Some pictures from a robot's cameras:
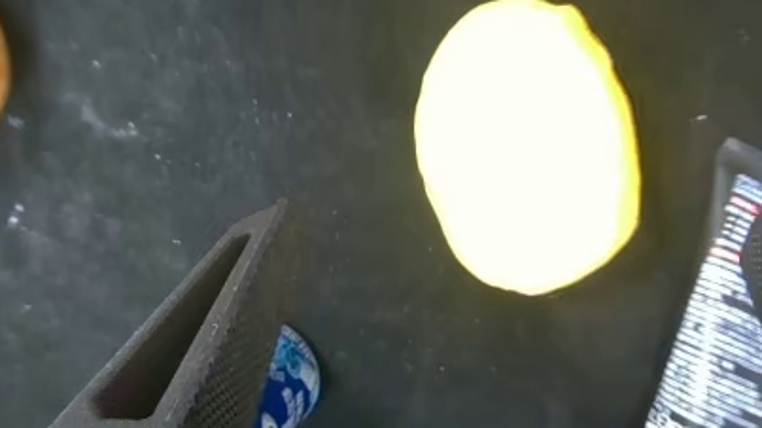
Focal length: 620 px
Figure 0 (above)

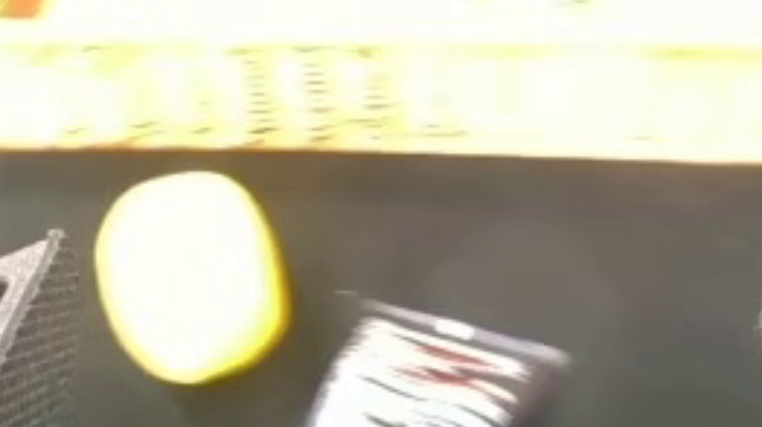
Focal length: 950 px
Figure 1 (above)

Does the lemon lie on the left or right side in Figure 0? right
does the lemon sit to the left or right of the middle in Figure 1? left
